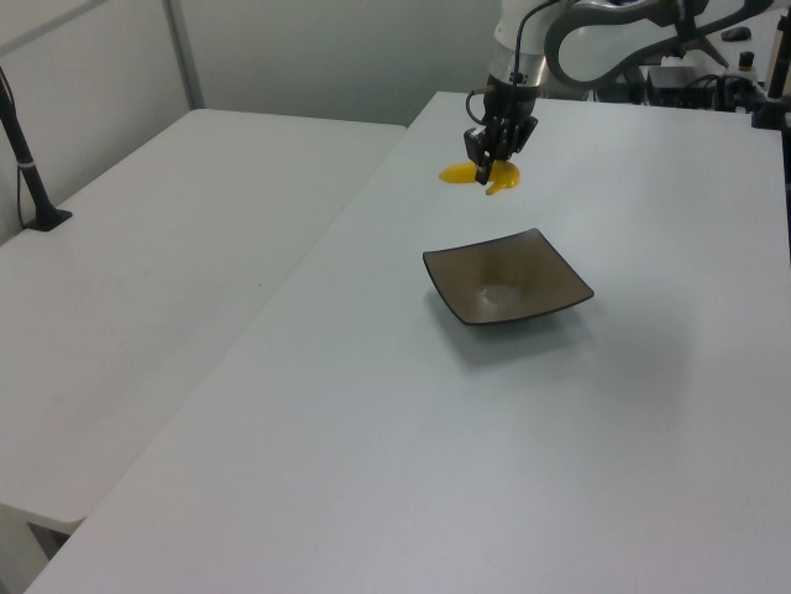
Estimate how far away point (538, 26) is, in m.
0.986
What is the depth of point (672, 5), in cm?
85.4
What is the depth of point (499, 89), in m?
1.065
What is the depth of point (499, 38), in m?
1.023
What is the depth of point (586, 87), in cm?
93.6
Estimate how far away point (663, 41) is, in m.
0.879
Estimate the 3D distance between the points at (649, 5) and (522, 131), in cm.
33.2
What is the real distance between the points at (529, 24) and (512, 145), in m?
0.212
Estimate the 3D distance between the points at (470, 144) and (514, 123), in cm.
7.5
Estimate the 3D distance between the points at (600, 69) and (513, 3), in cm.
16.1
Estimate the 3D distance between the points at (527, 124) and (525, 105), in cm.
8.7
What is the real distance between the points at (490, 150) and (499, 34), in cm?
18.0
